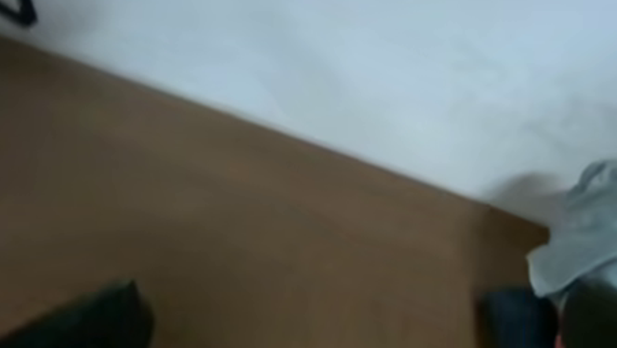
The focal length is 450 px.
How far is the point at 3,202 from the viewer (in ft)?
1.616

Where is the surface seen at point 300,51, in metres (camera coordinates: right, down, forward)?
(-0.010, -0.171, 0.629)

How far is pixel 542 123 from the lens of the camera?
559mm

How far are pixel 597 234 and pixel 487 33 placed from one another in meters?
0.281

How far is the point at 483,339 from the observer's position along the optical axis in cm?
44.1

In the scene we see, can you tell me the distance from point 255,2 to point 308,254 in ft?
1.145

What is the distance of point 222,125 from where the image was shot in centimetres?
69.4

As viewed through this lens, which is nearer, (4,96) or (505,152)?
(505,152)

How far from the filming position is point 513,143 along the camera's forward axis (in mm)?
585

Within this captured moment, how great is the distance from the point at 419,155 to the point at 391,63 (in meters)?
0.141

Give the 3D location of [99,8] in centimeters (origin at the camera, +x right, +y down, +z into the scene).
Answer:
(-31.3, -24.9, 71.0)

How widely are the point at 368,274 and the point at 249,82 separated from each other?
35.0 centimetres

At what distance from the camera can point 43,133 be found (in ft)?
1.974

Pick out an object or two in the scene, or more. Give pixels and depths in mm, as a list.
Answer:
- white wall [330,52]: 615 mm

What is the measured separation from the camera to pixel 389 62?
0.592 metres

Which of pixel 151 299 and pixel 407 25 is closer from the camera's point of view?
pixel 151 299

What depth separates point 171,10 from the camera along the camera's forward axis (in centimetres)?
66.7

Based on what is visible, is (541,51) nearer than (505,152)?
Yes
